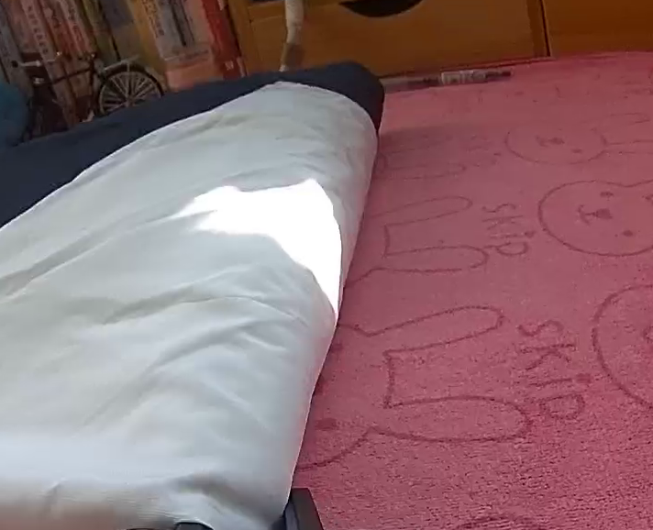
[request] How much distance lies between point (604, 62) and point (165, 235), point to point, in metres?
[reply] 0.439 metres
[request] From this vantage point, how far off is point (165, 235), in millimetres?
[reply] 221 millimetres
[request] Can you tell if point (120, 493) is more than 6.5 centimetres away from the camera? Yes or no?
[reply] yes
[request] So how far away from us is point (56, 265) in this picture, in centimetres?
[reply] 22.1 centimetres
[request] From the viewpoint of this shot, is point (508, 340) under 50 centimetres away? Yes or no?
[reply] yes
